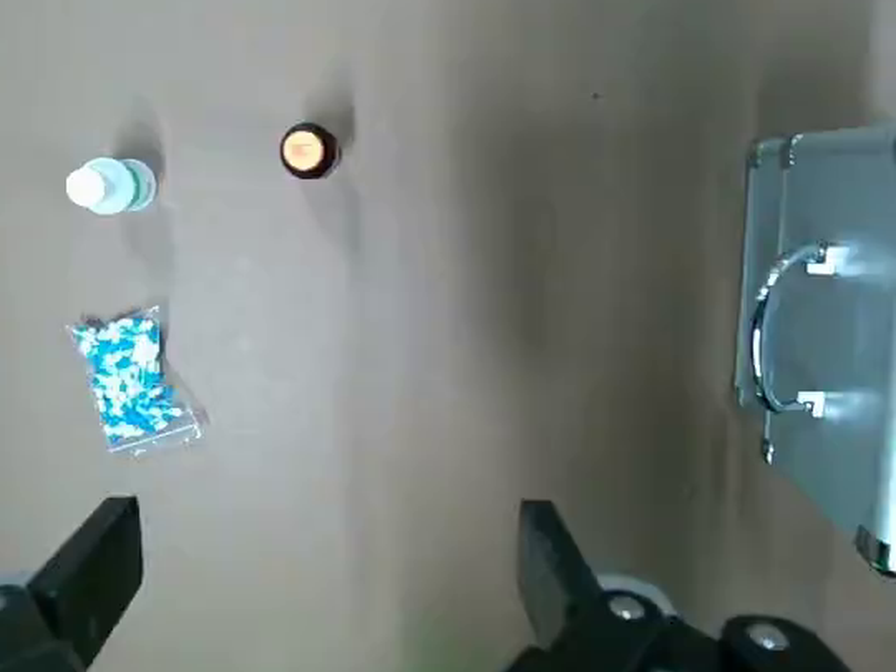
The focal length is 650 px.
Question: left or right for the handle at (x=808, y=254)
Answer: right

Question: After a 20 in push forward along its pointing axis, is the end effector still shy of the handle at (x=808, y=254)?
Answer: no

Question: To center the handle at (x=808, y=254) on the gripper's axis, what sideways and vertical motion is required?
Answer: right by 11.3 in and up by 1.9 in

